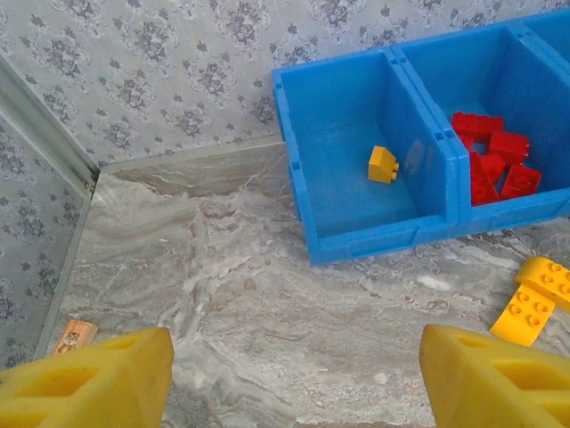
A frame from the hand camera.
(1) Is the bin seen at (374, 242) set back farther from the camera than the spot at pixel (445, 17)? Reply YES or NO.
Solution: NO
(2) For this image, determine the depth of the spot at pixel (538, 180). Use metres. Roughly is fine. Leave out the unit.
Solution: 0.40
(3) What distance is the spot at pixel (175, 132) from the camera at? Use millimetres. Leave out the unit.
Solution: 544
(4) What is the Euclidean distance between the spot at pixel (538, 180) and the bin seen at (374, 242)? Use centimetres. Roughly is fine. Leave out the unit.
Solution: 21
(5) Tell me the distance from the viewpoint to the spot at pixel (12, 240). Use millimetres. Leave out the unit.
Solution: 435
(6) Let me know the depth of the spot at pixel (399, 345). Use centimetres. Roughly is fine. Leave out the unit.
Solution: 34
